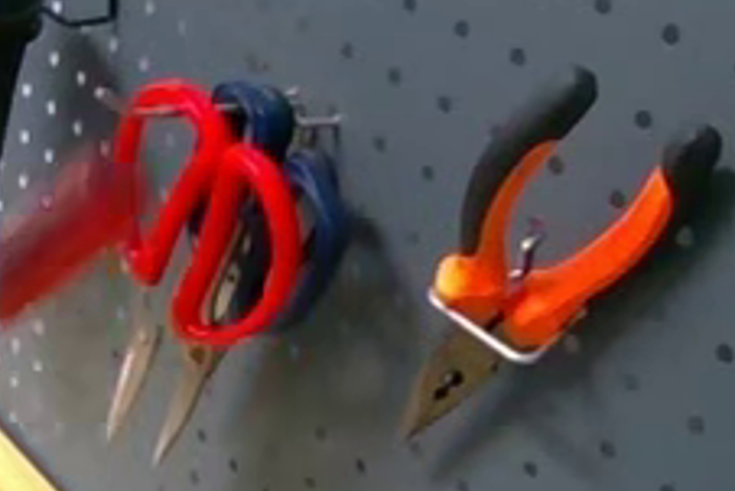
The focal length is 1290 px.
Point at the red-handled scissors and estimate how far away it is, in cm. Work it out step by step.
Location: (226, 170)
Edge pixels: (194, 84), (223, 346)
Apparent size = √((223 − 194)² + (346 − 84)²) = 264 px
Physical size ≈ 9.1 cm
Distance = focal length × physical size / apparent size = 1290 × 9.1 / 264 = 44.5 cm
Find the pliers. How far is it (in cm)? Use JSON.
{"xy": [505, 310], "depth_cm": 38.0}
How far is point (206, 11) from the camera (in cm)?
51.1
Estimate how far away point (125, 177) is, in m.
0.43
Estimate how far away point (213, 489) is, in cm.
59.8
